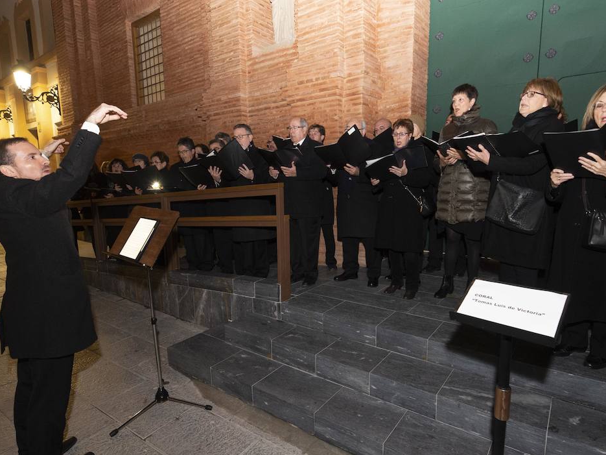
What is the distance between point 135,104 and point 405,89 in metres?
6.75

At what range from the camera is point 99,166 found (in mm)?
9668

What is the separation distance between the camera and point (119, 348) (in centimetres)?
417

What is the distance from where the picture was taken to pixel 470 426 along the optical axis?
2246 millimetres

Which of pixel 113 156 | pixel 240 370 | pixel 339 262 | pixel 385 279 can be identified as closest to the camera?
pixel 240 370

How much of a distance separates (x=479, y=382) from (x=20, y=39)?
63.3 feet

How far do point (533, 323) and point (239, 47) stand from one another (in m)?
6.52

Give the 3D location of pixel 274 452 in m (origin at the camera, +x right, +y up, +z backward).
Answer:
(-0.19, -1.55, -2.42)

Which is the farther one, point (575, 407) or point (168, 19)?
point (168, 19)

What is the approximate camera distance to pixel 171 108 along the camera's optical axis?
7727 mm

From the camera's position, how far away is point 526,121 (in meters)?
2.65

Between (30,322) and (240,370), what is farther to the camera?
(240,370)

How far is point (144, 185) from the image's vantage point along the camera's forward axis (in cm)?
587

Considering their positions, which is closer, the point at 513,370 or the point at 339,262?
the point at 513,370

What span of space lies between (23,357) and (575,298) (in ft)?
11.6

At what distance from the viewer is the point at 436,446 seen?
7.05 feet

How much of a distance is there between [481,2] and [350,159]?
335 cm

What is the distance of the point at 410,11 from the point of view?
5.23 m

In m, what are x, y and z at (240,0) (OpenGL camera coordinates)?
(-1.06, 3.93, -6.33)

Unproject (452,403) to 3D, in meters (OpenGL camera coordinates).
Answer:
(1.00, -1.18, -2.31)

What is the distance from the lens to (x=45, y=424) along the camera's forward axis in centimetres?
217

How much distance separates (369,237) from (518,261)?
72.6 inches

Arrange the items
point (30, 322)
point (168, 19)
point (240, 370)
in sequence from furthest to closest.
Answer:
point (168, 19) → point (240, 370) → point (30, 322)
